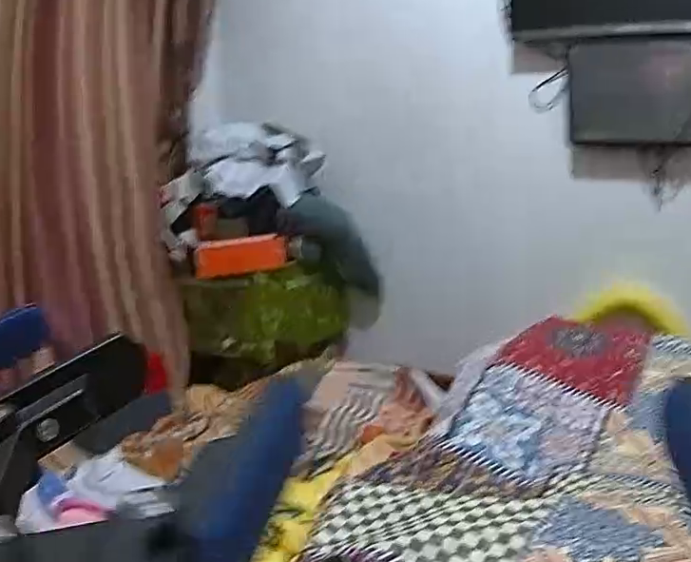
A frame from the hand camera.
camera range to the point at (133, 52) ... 1.95m
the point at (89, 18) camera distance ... 1.80m
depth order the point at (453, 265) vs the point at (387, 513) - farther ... The point at (453, 265)
